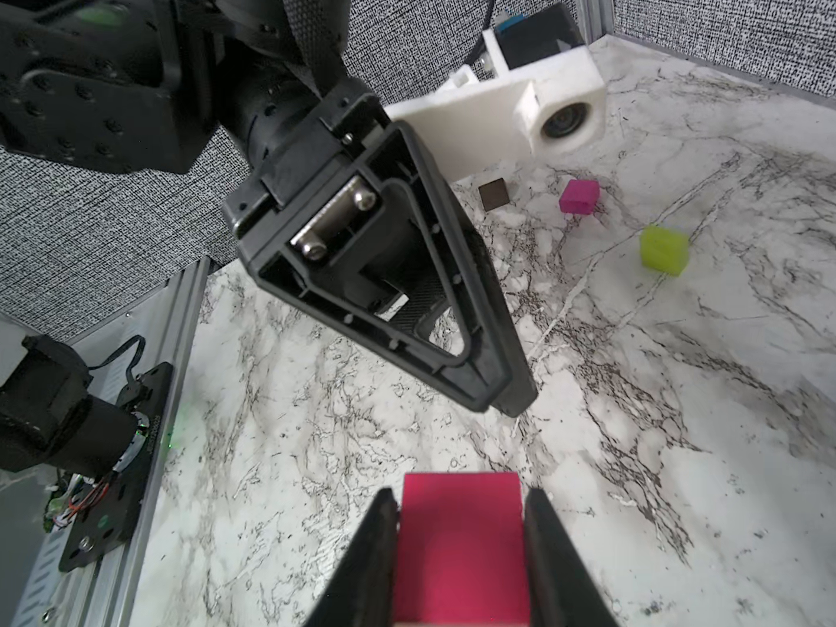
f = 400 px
<question>Which border of the image, right or left, is nearer to the magenta cube @ [581, 195]?</question>
<answer>right</answer>
<question>If you stood beside the camera facing the same way as the lens, which side is the magenta cube @ [581, 195] on, right or left?</question>
<answer>right</answer>
